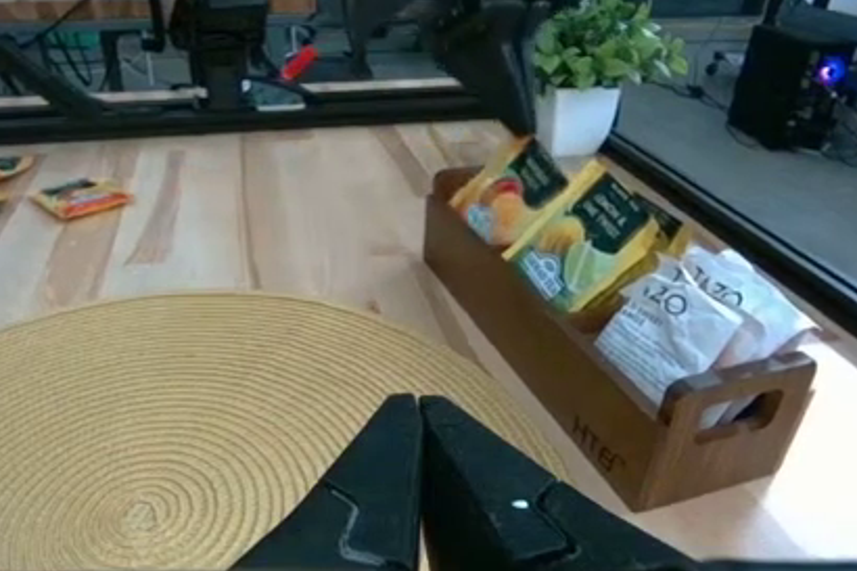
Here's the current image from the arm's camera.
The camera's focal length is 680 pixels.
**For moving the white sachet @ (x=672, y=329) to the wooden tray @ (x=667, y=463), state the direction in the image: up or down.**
down

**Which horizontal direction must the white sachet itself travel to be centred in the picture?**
left

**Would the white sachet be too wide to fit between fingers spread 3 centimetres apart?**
Yes

